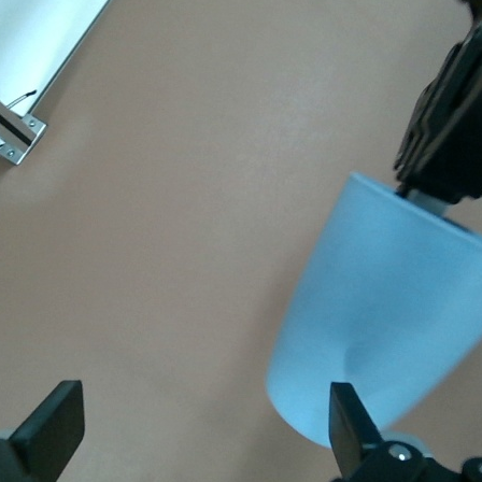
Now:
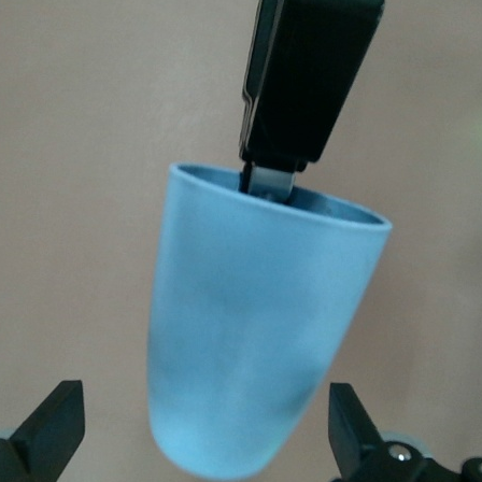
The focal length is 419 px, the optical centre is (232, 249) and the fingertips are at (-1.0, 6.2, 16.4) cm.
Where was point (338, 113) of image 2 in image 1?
out of view
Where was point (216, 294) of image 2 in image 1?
[368, 286]
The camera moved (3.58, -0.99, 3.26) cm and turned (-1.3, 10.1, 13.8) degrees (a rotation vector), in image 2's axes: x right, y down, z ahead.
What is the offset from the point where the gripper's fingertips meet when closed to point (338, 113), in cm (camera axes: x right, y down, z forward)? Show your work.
Match in image 1: out of view, so can't triangulate
Depth by eye ~ 16.4 cm
Right of the camera = (x - centre x) * depth / focal length = (338 - 232) * 16.4 / 419 = 4.1 cm
Down from the camera = (y - centre y) * depth / focal length = (113 - 249) * 16.4 / 419 = -5.3 cm
Offset = (right, down, depth) - fingertips = (4.1, -5.3, 16.4) - (-1.0, 6.2, 16.4) = (5.1, -11.5, 0.0) cm
Between the fingers? no
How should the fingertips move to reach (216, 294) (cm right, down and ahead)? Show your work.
Match in image 1: (368, 286)
Lens distortion: small
Without the rotation = (368, 286) rotated by (1.3, -10.1, -13.8) degrees = (294, 252)
Shift in x = 294 - 216 = 78 px
Pixels from centre = 294 - 232 = 62 px
Depth = (focal length * move right - pixels from centre * move ahead) / shift = (419 * 3.58 - 62 * 3.26) / 78 = (1500.02 - 202.12) / 78 = 1297.9 / 78 = 16.6 cm
Right of the camera = (x - centre x) * depth / focal length = (216 - 232) * 16.6 / 419 = -0.6 cm
Down from the camera = (y - centre y) * depth / focal length = (294 - 249) * 16.6 / 419 = 1.8 cm
Offset = (right, down, depth) - fingertips = (-0.6, 1.8, 16.6) - (-1.0, 6.2, 16.4) = (0.4, -4.4, 0.2) cm
Between the fingers? no
